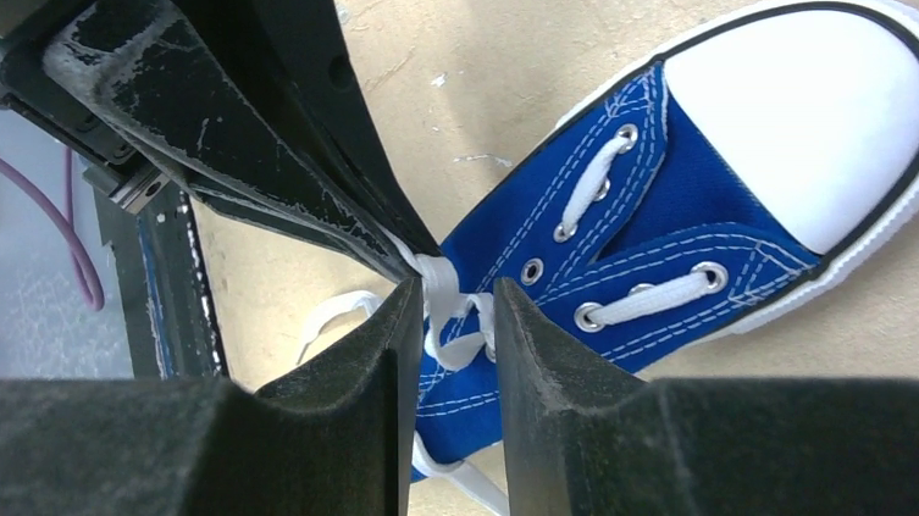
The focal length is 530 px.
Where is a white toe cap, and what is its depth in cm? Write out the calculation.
Pixel: (800, 89)
Opposite edges: (744, 25), (890, 187)
Apparent size = √((890 − 744)² + (187 − 25)²) = 218 px
Actual size ≈ 5.5 cm
Distance = focal length × actual size / apparent size = 530 × 5.5 / 218 = 13.4 cm
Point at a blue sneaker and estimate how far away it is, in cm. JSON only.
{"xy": [727, 177], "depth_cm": 14.0}
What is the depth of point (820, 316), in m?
0.162
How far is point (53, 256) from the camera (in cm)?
51.1
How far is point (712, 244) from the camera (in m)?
0.138
